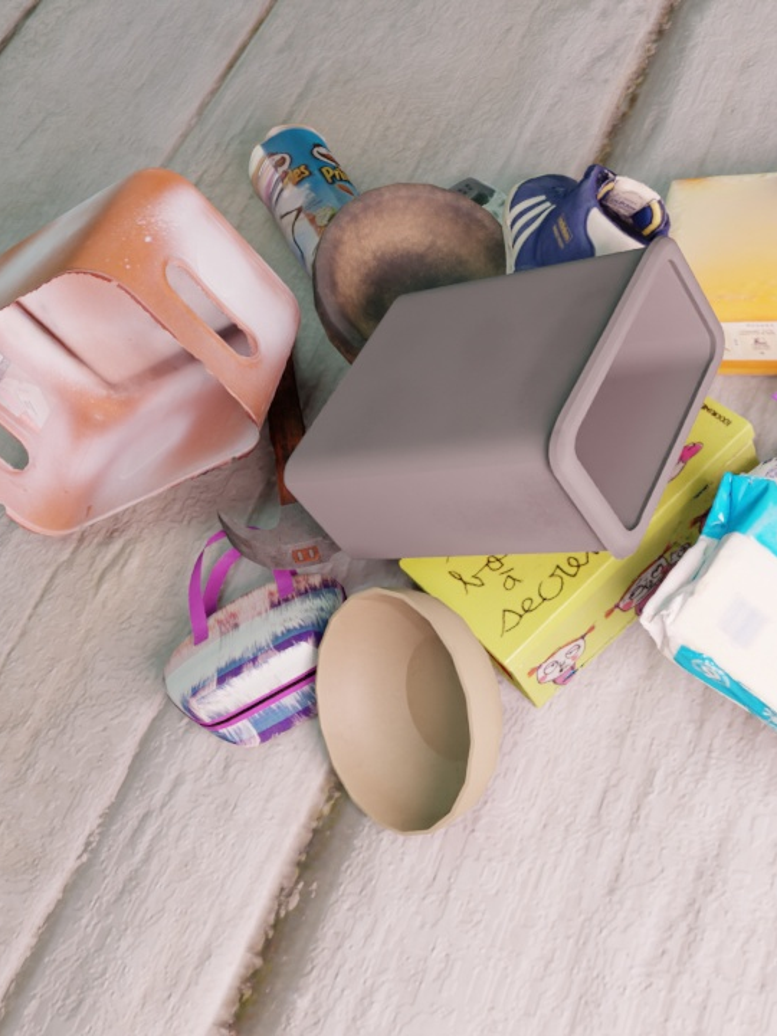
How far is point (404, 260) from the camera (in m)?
0.979
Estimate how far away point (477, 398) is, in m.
0.778
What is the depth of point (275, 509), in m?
1.004
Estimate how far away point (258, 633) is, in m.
0.897
